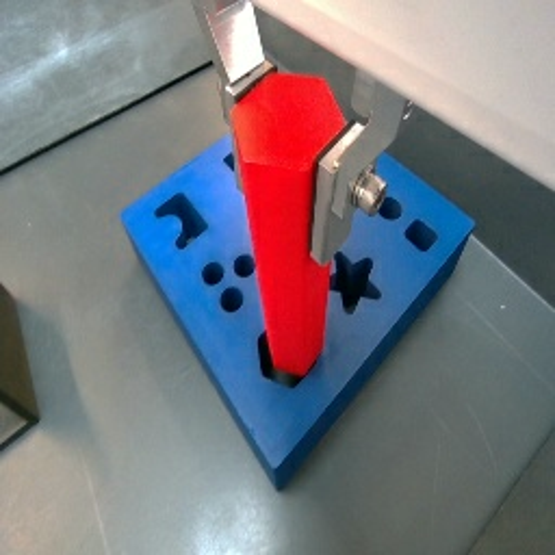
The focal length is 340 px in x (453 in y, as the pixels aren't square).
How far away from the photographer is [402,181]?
317 millimetres

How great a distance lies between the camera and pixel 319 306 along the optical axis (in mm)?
192

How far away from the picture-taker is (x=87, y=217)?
0.390m

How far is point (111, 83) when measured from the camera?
0.476m

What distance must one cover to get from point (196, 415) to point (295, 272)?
167 millimetres

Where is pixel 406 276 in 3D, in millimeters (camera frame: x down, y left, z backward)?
(-1, -108, -268)

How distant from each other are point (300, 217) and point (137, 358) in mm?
231

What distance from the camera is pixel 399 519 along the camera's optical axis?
9.27 inches

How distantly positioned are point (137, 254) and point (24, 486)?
6.66 inches

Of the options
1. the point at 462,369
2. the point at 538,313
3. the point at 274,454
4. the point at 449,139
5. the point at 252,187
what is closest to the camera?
the point at 252,187

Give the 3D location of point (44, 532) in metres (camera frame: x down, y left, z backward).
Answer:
(0.139, 0.165, -0.243)

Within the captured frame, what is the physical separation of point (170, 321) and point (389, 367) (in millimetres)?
200

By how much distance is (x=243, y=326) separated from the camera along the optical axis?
0.256m

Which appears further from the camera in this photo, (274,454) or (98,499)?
(98,499)

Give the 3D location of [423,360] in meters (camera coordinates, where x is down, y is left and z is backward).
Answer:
(0.054, -0.130, -0.288)

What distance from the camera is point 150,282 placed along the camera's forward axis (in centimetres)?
34.1

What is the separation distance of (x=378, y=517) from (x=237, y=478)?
10.3 centimetres

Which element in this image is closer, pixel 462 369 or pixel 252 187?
pixel 252 187

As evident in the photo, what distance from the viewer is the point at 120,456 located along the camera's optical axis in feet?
0.870

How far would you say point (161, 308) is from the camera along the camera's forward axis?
12.84 inches

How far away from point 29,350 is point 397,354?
0.336 m

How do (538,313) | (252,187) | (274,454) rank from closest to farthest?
(252,187), (274,454), (538,313)

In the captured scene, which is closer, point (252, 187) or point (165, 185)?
point (252, 187)
